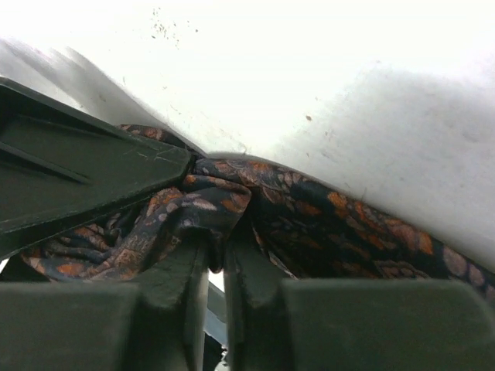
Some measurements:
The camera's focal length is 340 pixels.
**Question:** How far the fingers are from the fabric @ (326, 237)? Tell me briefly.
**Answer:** I'd put it at 0.065 metres.

